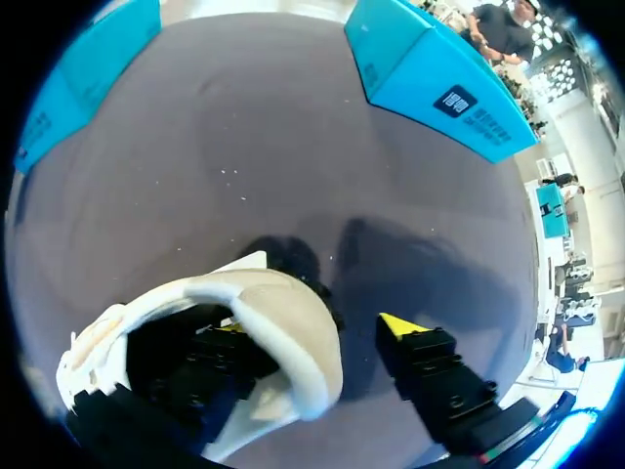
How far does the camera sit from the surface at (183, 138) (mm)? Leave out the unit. 147
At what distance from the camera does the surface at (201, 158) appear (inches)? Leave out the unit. 6.0
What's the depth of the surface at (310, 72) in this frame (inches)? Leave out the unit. 8.1
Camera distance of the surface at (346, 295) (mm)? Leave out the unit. 177
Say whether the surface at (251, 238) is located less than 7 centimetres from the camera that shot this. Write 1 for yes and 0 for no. 0
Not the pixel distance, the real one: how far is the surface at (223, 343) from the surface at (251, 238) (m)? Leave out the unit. 0.099
